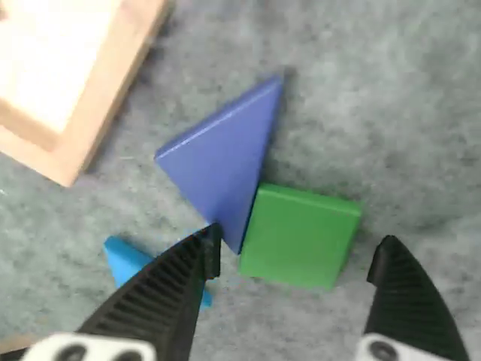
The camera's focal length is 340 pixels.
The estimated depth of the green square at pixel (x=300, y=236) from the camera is 4.4 in.
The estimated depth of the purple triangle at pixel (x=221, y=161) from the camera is 4.1 in.
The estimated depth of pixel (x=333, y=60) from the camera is 3.7 in.
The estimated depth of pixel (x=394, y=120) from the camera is 4.0 in.
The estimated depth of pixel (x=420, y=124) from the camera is 4.0 in.
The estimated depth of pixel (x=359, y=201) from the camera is 4.5 in.
